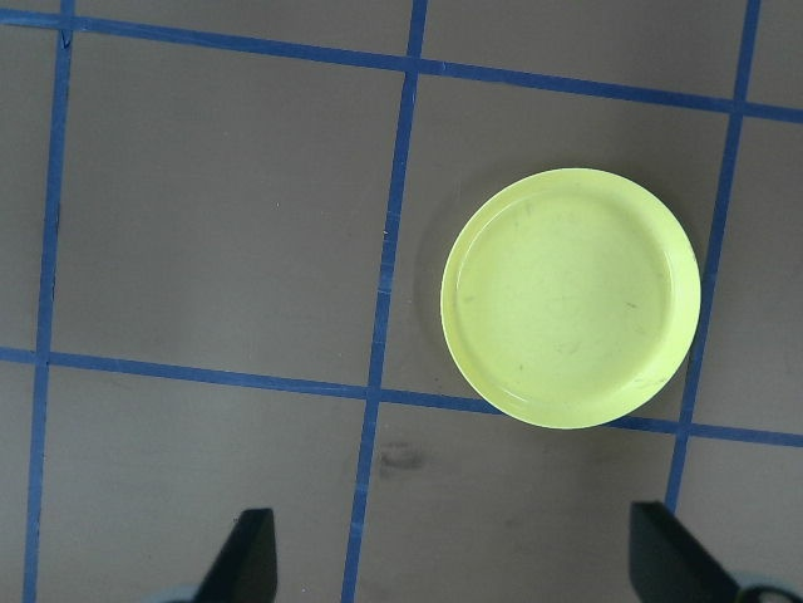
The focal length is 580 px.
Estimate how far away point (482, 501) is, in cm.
44.6
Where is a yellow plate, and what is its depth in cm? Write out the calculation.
Position in the image: (572, 298)
Endpoints: (570, 168), (570, 429)
Size in the image = 429 - 168 = 261 px
True size ≈ 18.7 cm
Distance = focal length × true size / size in the image = 580 × 18.7 / 261 = 41.6 cm
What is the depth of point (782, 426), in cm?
44.4
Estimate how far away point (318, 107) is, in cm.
41.1
